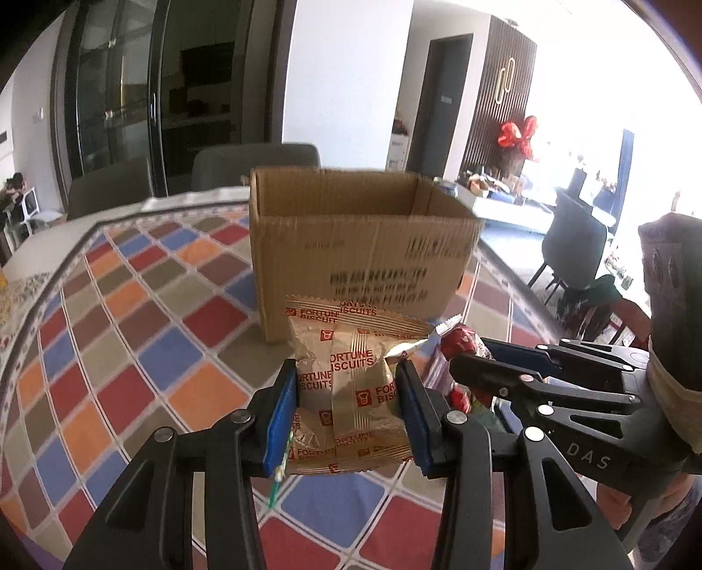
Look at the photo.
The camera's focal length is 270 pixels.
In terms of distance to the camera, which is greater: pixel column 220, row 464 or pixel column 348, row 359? It's pixel column 348, row 359.
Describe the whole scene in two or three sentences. A black gripper holds a shiny gold-brown packet with red printing above a surface patterned with colourful diamonds, with an open cardboard box behind it. A second black gripper reaches in from the right, near a red and clear crinkly item. In the background are dark chairs, dark glass doors, white walls and a bright area on the right.
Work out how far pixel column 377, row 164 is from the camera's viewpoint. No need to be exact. Close to 1.4 m.
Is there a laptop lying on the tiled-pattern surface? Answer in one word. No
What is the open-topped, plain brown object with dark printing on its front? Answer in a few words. A cardboard box
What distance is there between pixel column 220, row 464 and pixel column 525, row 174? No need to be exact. Looks like 3.3 m.
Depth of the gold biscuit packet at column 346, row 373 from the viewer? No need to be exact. About 0.1 m.
